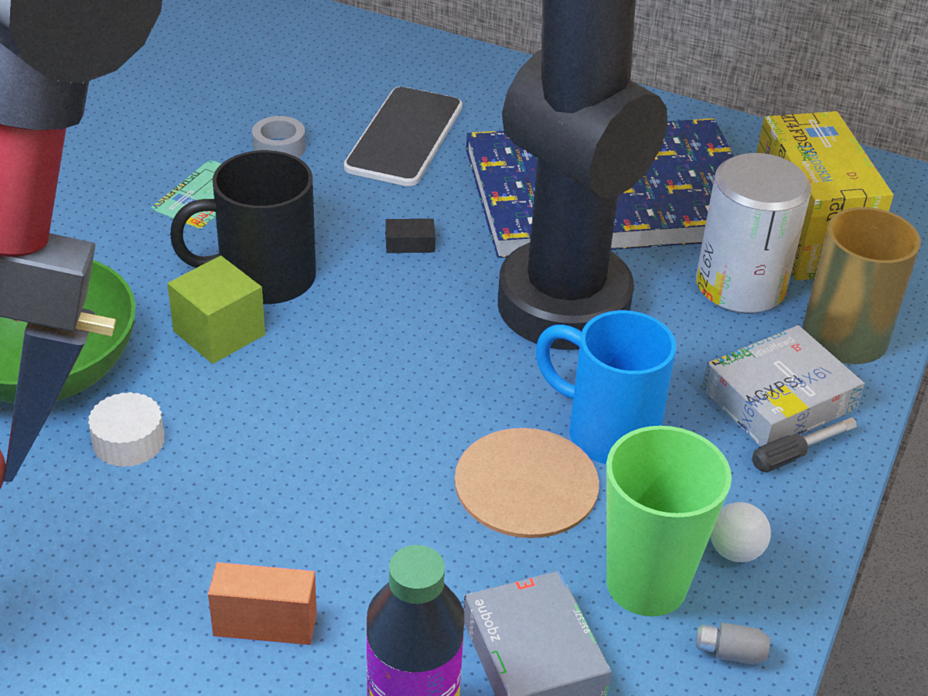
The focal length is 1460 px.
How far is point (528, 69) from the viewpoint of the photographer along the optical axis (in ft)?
3.392

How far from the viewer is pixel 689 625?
0.939m

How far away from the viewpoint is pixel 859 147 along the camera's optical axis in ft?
3.965

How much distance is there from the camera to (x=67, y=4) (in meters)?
0.653

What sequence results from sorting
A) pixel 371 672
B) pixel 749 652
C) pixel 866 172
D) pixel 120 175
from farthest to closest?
pixel 120 175, pixel 866 172, pixel 749 652, pixel 371 672

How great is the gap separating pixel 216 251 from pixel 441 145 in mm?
249

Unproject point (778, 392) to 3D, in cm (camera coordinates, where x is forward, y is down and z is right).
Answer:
(106.3, 3.2, 22.9)

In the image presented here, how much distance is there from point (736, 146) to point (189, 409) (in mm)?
583

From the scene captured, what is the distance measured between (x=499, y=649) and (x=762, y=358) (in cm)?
33.6

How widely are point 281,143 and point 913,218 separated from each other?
22.06 inches

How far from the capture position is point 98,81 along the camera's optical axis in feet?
4.558

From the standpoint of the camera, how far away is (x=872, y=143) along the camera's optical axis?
1.445 metres

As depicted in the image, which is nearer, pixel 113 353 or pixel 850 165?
pixel 113 353

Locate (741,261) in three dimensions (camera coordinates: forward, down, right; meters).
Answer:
(1.134, -0.067, 0.216)

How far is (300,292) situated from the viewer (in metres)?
1.165

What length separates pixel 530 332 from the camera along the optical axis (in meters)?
1.125

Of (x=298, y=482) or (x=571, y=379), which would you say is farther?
(x=571, y=379)
